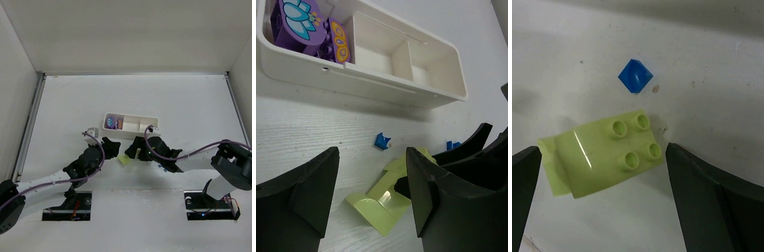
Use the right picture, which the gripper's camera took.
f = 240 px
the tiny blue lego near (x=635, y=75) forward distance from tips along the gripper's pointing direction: 1.6 in
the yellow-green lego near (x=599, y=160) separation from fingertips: 1.4 in
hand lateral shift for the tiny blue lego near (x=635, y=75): 0.8 in right
